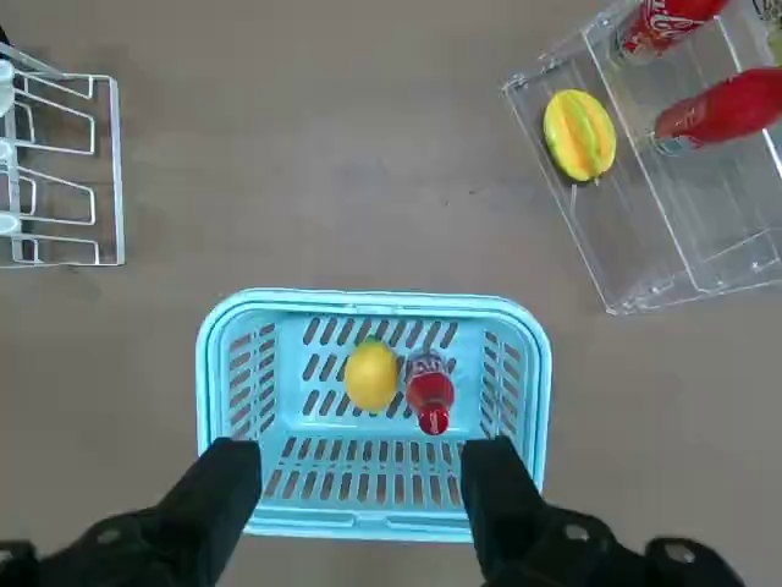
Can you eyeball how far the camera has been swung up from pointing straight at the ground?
6 deg.
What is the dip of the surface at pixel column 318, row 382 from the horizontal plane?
1 deg.
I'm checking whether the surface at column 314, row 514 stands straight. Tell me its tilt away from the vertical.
16 deg.
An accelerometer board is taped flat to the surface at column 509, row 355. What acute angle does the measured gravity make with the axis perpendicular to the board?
84 deg.
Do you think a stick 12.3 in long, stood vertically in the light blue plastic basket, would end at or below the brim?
No.
